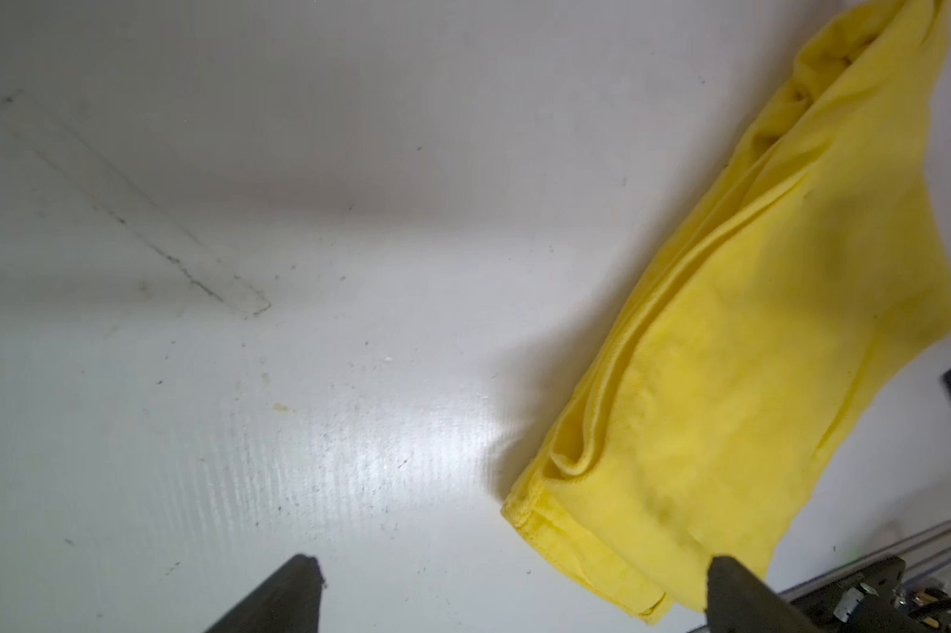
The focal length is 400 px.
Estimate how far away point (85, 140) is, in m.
0.13
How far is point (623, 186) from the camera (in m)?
0.21
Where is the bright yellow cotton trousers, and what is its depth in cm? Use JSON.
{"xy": [794, 293], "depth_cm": 25.2}
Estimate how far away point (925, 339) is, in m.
0.34
